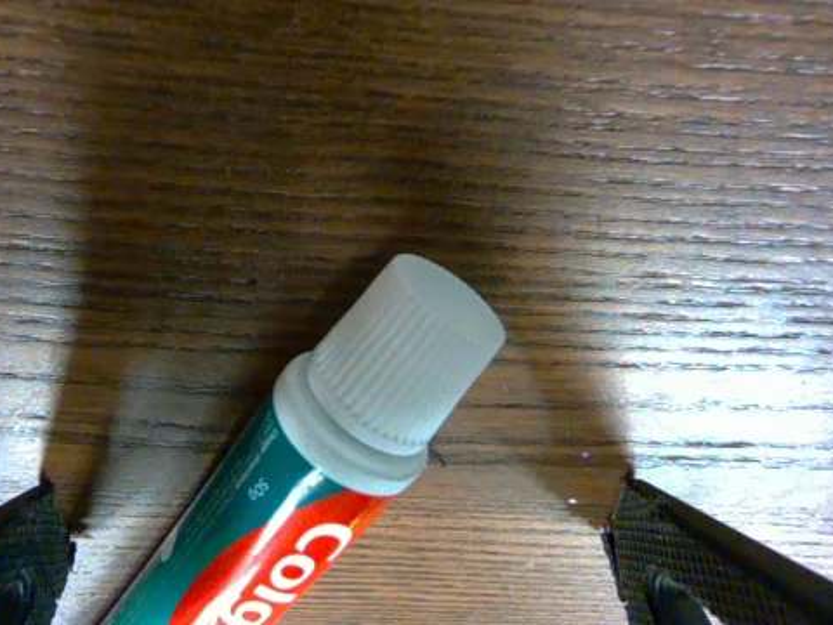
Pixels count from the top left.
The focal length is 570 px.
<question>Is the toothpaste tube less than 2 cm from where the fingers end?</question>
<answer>No.</answer>
